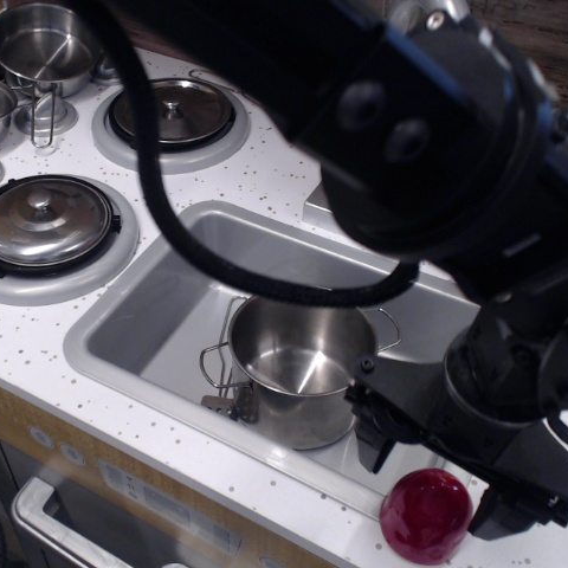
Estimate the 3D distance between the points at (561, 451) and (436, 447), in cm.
4.9
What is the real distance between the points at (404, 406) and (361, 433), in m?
0.030
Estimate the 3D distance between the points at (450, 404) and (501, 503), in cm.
5.6
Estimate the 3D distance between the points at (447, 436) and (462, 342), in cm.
4.5
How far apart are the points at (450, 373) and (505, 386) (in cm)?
2.3
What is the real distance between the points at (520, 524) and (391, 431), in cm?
6.2
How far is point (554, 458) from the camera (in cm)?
27.9
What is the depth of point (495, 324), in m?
0.230
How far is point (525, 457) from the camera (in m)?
0.279
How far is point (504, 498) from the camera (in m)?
0.288
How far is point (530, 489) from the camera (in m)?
0.284
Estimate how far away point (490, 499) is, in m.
0.320
